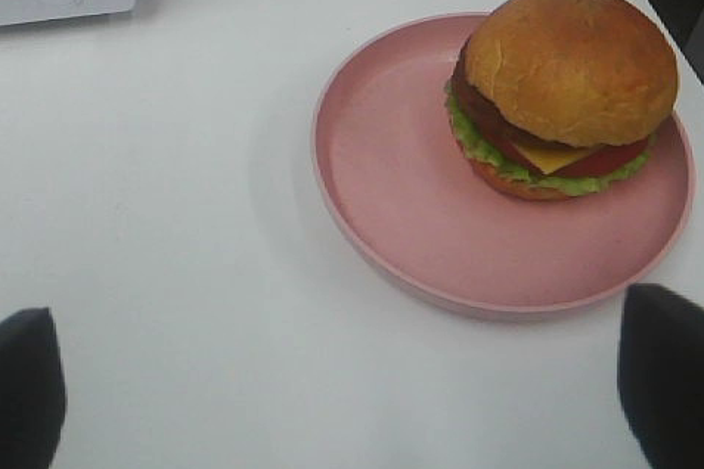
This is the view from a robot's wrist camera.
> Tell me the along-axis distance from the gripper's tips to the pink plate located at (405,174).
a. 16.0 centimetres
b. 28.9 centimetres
b. 28.9 centimetres
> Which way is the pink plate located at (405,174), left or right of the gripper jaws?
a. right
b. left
a. right
